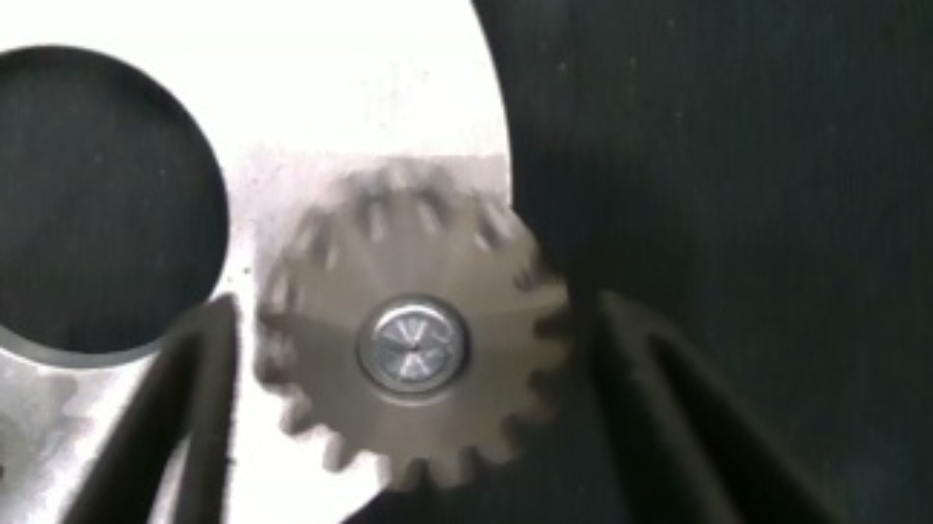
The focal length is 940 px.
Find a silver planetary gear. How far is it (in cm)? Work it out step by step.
Pixel: (413, 355)
Edges: (277, 268), (552, 405)
Span in pixels = √((552 - 277)² + (405 - 268)²) = 307 px
Actual span ≈ 4.0 cm
Distance from the camera = focal length · actual span / span in pixels = 940 · 4.0 / 307 = 12.2 cm
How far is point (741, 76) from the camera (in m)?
0.142
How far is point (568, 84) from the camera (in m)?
0.143
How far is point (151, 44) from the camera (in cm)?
13.6
